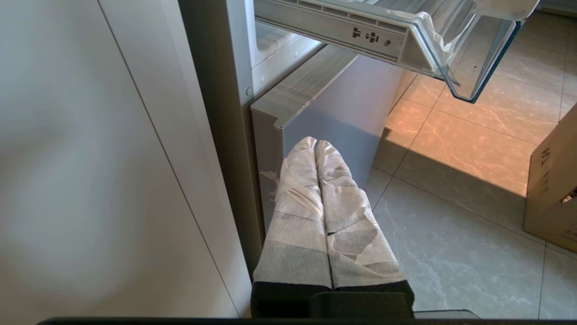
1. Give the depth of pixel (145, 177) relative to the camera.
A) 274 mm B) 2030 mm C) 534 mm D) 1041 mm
A
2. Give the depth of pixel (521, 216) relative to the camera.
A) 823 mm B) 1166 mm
B
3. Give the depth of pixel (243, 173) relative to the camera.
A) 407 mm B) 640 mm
A
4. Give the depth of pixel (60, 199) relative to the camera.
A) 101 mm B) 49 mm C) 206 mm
C
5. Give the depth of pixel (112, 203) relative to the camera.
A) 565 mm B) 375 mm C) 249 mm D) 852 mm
C
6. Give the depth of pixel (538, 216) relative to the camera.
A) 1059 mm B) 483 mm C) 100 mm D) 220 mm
A
